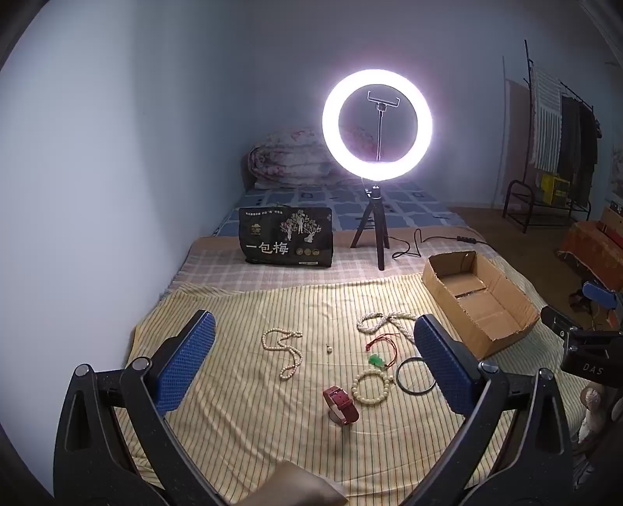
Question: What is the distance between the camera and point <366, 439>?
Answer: 9.3 inches

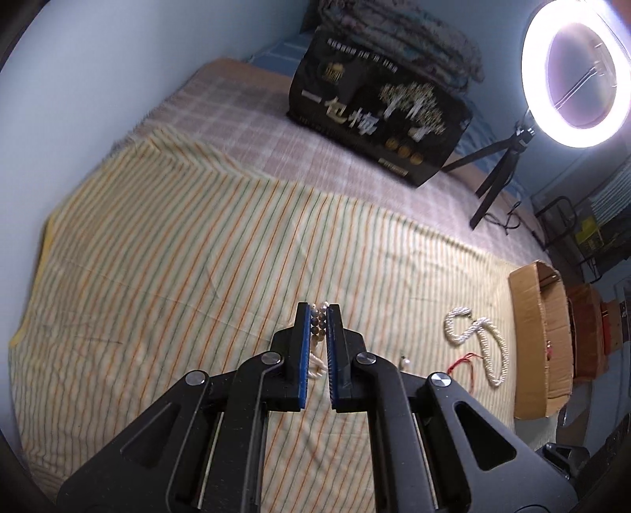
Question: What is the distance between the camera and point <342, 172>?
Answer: 11.8 inches

